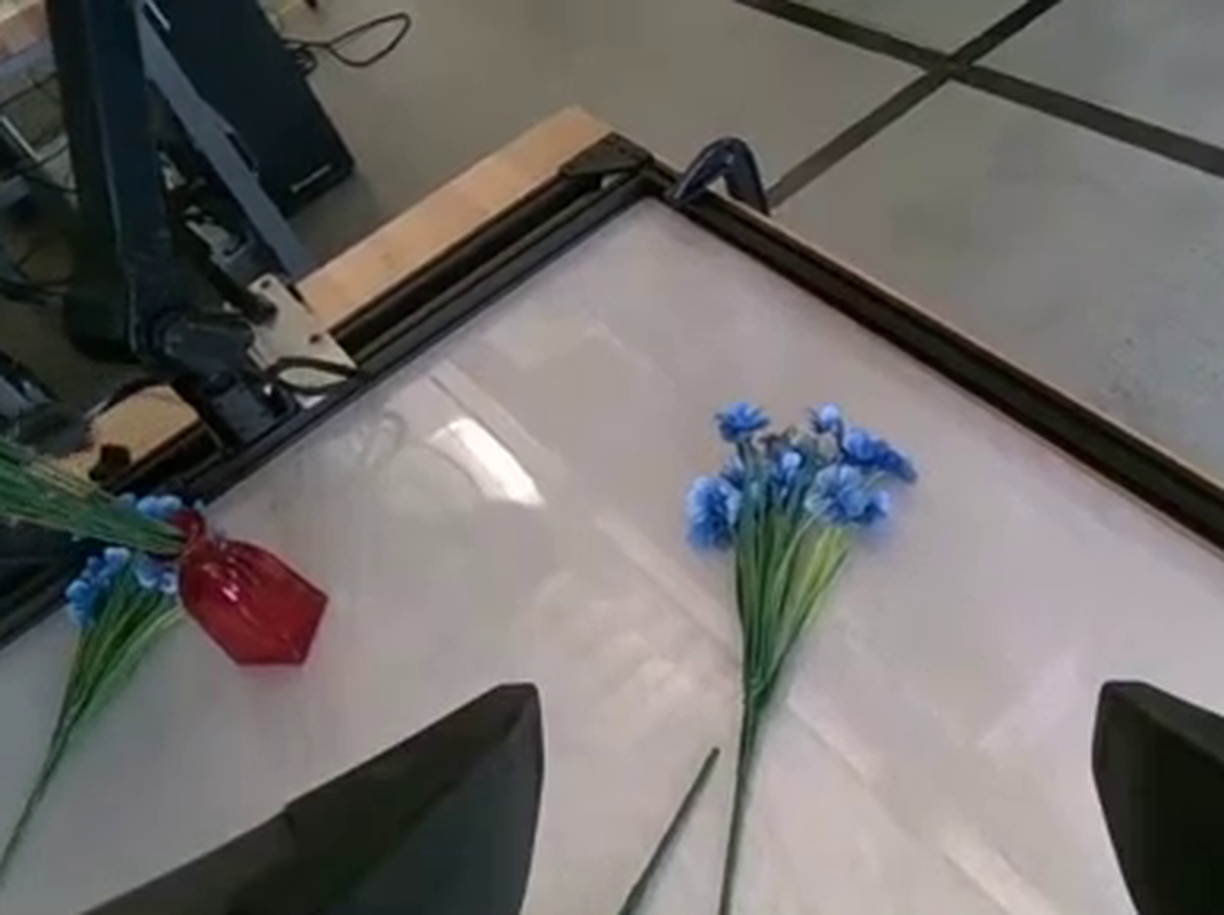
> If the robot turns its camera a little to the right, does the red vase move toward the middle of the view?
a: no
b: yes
a
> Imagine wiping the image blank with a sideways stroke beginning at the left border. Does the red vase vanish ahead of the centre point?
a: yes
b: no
a
